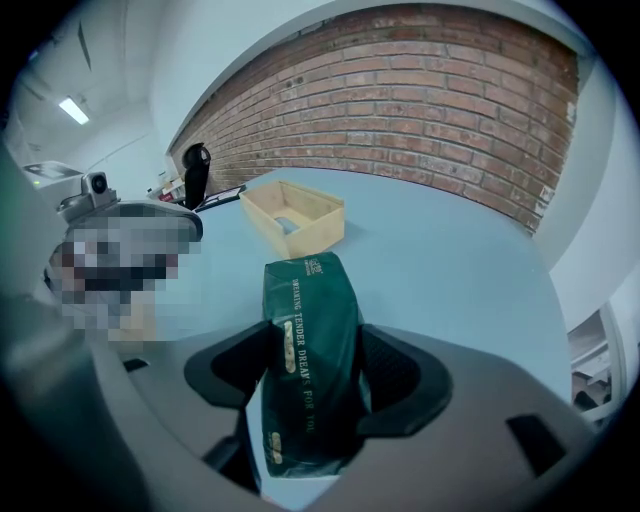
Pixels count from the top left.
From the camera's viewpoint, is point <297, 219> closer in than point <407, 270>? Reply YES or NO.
NO
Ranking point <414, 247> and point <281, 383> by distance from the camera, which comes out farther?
Point <414, 247> is the more distant one.
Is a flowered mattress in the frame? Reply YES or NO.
NO
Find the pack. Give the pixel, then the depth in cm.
<309, 330>, 8.5 cm
